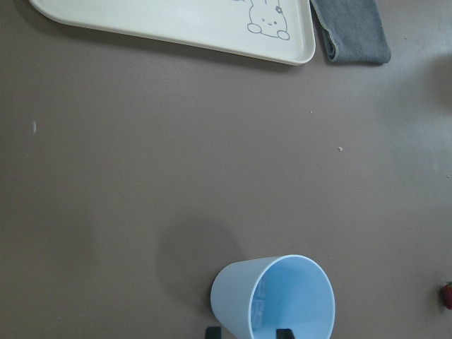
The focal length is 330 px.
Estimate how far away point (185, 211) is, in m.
0.294
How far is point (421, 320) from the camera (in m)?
0.411
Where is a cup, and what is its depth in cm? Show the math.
Position in the image: (276, 300)
Edges: (210, 296), (334, 296)
Size in the image = 334 - 210 = 124 px
True size ≈ 10.1 cm
Distance from the camera = focal length * true size / size in the image = 330 * 10.1 / 124 = 26.9 cm
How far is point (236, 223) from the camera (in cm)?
31.6
